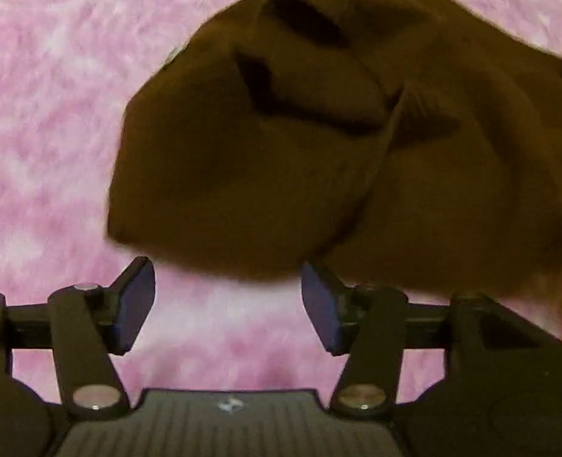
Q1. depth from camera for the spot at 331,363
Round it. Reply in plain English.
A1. It's 26 centimetres away.

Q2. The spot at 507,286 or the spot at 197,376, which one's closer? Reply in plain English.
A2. The spot at 197,376 is the nearer one.

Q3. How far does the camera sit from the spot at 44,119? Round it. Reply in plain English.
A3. Depth: 26 centimetres.

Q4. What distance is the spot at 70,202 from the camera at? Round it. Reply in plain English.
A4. Close to 25 centimetres.

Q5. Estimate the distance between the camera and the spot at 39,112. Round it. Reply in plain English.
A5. Around 26 centimetres.

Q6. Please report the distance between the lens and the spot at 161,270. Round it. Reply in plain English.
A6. I'd estimate 25 centimetres.

